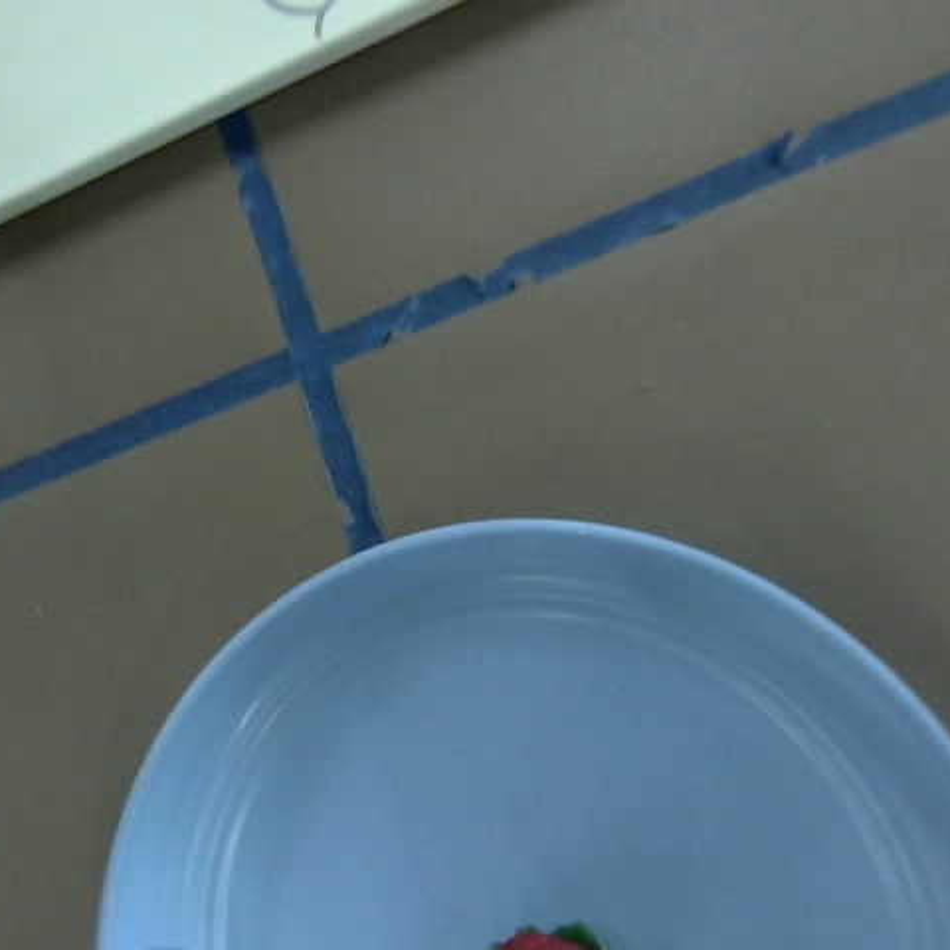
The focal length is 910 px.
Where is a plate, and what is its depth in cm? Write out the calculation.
Position in the image: (547, 753)
Endpoints: (159, 735), (949, 735)
Size in pixels = 949 − 159 = 790 px
Physical size ≈ 17.0 cm
Distance = focal length × physical size ÷ size in pixels = 910 × 17.0 ÷ 790 = 19.6 cm
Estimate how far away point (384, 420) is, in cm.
24.2
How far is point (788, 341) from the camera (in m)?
0.218
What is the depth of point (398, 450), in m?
0.239
